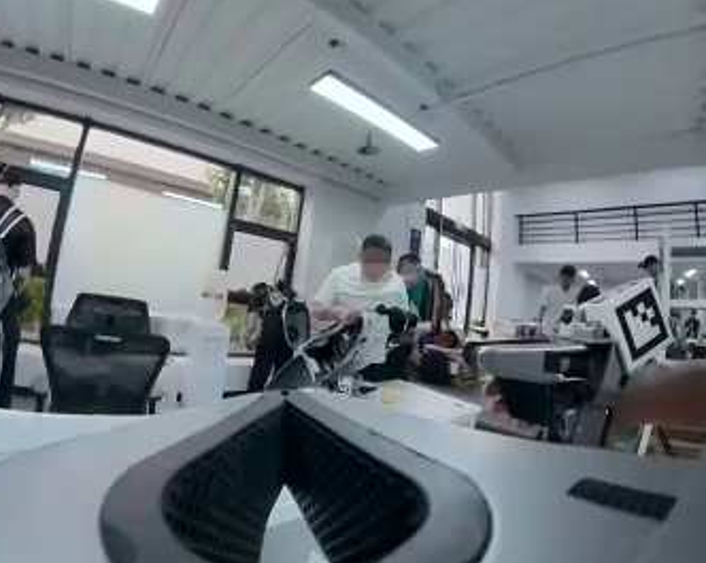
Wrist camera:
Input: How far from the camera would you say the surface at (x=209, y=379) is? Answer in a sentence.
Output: Along the camera's viewing axis, the surface at (x=209, y=379) is 279 cm out.
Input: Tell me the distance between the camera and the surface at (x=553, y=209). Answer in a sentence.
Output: The z-distance from the camera to the surface at (x=553, y=209) is 571 cm.
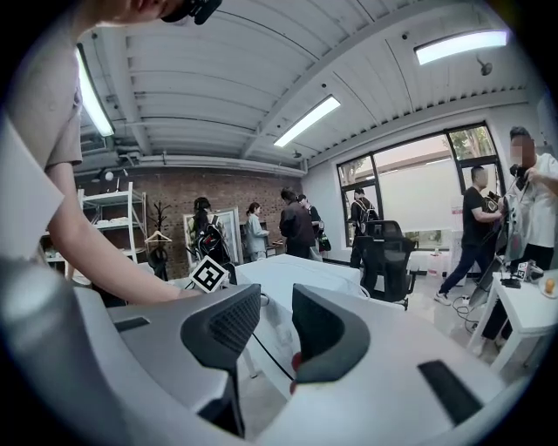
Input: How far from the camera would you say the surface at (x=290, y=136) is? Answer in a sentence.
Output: Along the camera's viewing axis, the surface at (x=290, y=136) is 188 cm out.
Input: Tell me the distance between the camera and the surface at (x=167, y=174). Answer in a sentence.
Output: The z-distance from the camera to the surface at (x=167, y=174) is 212 cm.
